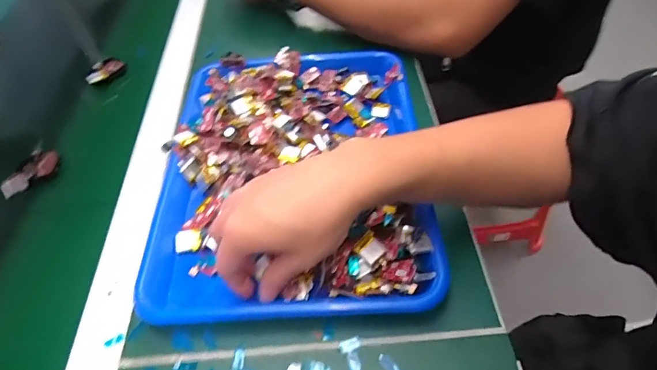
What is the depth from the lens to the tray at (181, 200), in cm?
43.1
